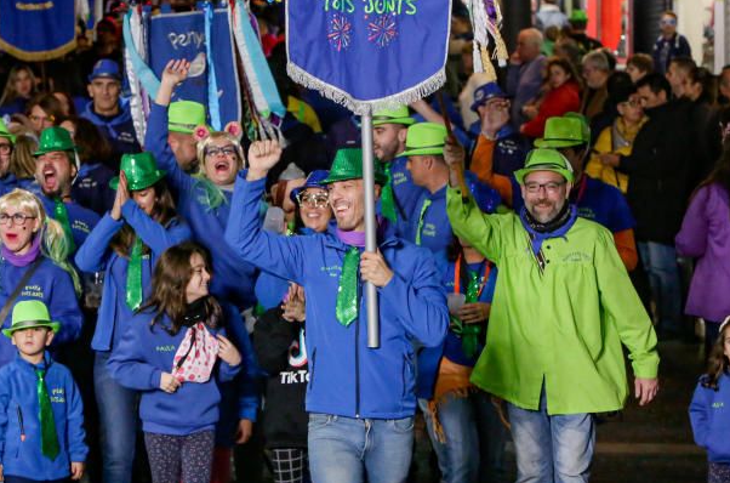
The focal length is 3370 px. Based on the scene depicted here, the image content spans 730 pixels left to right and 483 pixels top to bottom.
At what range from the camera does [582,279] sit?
556 inches

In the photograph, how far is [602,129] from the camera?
2586cm

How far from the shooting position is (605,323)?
14326mm

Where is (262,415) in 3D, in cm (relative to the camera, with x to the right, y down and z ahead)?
(-48, 81, 1569)

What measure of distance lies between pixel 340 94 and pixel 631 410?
816 centimetres

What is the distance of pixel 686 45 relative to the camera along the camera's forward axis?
41.2 metres

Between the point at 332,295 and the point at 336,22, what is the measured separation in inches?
43.3

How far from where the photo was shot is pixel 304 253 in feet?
42.6

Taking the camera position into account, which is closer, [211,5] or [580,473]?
[580,473]

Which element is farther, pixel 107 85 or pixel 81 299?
pixel 107 85

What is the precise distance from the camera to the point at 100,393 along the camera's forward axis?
15.5m

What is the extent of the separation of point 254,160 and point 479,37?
3.83ft

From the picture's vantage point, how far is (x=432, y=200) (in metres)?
15.9

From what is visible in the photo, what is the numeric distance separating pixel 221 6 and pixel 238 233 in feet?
26.4

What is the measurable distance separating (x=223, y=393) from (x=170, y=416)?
733 millimetres

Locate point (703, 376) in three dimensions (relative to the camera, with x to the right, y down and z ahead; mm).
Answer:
(1478, 590, 14724)

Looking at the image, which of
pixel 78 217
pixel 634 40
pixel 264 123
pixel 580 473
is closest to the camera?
pixel 580 473

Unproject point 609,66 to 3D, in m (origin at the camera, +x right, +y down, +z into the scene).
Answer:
(2.15, -1.54, 29.72)

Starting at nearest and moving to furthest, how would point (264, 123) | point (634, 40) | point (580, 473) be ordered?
point (580, 473), point (264, 123), point (634, 40)

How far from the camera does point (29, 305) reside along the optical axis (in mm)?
14409

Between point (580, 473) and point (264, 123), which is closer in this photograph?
point (580, 473)

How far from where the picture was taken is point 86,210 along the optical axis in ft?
55.6

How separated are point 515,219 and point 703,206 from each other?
16.3 feet
